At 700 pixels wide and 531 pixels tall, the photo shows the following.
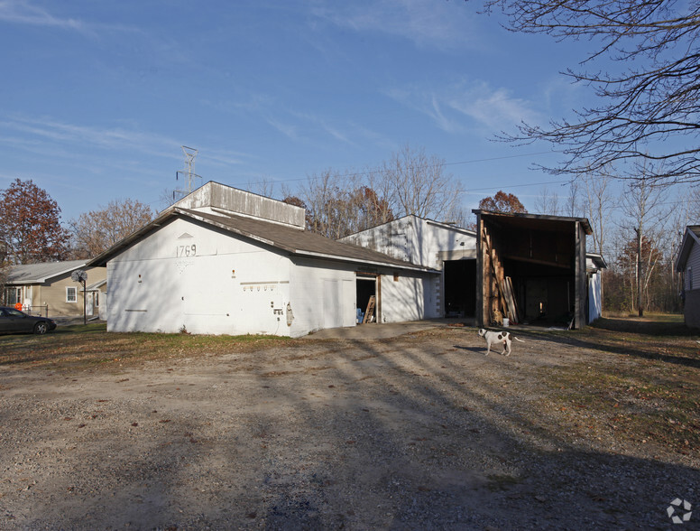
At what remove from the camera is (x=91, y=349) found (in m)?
15.2

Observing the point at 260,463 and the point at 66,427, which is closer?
the point at 260,463

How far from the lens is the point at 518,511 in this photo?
376cm

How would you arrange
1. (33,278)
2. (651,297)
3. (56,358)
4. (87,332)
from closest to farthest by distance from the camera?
(56,358), (87,332), (33,278), (651,297)

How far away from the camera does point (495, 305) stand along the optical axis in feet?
72.8

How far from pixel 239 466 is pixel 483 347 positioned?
10502 mm

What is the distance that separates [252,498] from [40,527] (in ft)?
5.05

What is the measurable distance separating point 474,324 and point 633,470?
57.1 feet

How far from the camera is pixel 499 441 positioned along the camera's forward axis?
5488mm

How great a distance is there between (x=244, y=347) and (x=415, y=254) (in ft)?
49.7

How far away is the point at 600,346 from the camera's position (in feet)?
45.5

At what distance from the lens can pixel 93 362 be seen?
12164 millimetres

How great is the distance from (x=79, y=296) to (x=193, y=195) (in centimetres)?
2244

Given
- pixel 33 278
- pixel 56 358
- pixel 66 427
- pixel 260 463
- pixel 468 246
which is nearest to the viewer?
pixel 260 463

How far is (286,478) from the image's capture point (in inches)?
176

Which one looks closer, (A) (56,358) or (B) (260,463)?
(B) (260,463)

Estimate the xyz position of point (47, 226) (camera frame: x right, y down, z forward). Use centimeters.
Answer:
(-3372, -437, 5366)

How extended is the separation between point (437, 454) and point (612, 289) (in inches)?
2081

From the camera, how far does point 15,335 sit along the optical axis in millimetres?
21453

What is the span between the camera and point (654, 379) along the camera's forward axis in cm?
876

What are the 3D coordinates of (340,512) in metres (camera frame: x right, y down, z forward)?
(-0.07, 1.94, 3.78)

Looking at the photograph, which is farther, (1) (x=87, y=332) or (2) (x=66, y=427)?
(1) (x=87, y=332)

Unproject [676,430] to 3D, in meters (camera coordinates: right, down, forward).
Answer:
(3.92, 1.98, 5.80)
